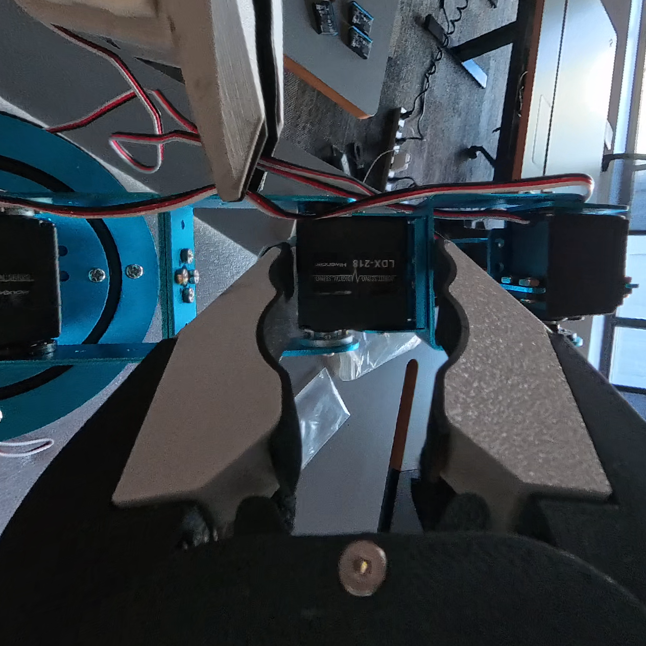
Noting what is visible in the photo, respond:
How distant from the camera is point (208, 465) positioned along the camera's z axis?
71mm

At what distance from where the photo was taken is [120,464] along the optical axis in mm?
73

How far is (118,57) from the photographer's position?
233mm

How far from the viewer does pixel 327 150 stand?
60.93 inches

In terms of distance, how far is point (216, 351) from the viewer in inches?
3.65

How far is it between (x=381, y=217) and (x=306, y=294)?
3.8 centimetres

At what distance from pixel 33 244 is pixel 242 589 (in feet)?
0.458

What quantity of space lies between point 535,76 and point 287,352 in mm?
1597

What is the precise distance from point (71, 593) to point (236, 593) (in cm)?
2.2

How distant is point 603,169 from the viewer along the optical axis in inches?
79.21

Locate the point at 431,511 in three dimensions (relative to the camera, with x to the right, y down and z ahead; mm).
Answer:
(122, 201, 462)

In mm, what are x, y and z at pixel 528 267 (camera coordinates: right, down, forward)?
(80, -22, 149)

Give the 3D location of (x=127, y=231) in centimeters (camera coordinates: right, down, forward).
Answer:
(-8.4, -4.2, 18.7)

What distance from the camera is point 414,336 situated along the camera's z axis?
0.421m

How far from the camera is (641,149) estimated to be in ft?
9.430

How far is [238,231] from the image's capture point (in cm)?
30.2
